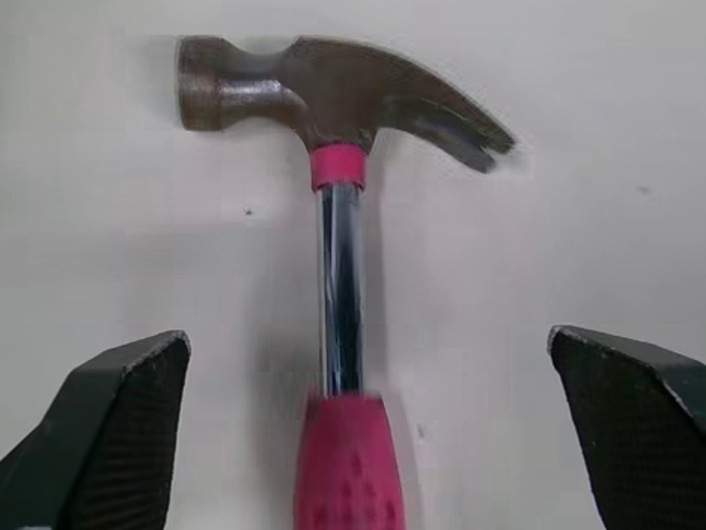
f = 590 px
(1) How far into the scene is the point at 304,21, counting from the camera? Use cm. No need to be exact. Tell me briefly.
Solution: The depth is 14 cm.
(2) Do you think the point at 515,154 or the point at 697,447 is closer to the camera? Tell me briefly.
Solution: That's the point at 697,447.
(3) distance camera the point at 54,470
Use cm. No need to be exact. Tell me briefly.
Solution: I'd say 6 cm.
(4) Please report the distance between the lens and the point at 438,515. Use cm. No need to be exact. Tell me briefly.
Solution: Somewhere near 12 cm.
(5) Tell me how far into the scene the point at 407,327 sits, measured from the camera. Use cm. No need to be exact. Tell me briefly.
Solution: Around 13 cm.
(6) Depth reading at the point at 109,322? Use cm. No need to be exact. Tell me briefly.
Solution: 12 cm or so.
